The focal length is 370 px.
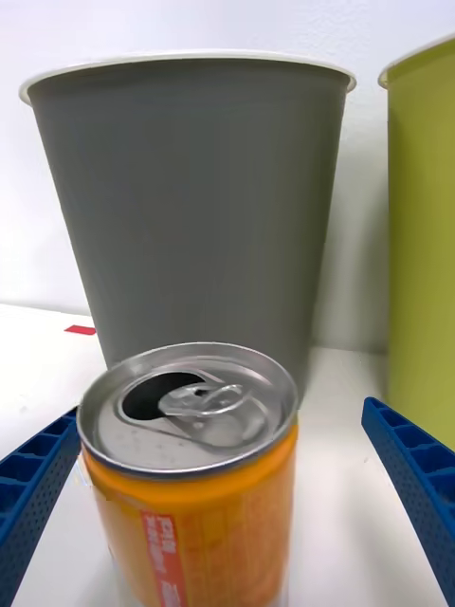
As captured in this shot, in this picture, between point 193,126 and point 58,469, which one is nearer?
point 58,469

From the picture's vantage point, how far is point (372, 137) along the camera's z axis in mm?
310

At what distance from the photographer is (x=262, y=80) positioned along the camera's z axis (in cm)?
16.5

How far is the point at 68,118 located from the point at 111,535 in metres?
0.179

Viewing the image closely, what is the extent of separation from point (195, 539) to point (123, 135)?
167 mm

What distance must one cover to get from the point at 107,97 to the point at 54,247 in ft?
1.228

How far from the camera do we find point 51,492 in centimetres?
11.4

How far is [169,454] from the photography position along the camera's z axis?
7.2 cm

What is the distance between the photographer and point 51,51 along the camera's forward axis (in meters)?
0.388

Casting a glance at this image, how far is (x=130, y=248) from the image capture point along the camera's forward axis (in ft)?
0.664

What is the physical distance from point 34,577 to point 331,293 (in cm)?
31.5

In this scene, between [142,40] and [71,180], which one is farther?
[142,40]

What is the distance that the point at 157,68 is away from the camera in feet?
0.518

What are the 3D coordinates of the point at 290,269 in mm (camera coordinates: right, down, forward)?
(39, -21, 224)

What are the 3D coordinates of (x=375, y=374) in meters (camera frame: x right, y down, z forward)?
(0.138, 0.064, 0.342)

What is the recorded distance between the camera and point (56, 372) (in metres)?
0.371

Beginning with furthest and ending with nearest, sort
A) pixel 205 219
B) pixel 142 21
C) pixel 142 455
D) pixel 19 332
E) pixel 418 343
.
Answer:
pixel 19 332, pixel 142 21, pixel 418 343, pixel 205 219, pixel 142 455

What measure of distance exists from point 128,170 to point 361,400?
0.248 metres

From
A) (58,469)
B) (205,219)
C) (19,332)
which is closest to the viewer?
(58,469)

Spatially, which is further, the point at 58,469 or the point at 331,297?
the point at 331,297

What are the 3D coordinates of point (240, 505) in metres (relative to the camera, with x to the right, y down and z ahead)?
(0.003, 0.039, 0.071)

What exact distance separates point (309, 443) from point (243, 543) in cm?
19.9

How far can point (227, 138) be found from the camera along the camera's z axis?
17.4 centimetres
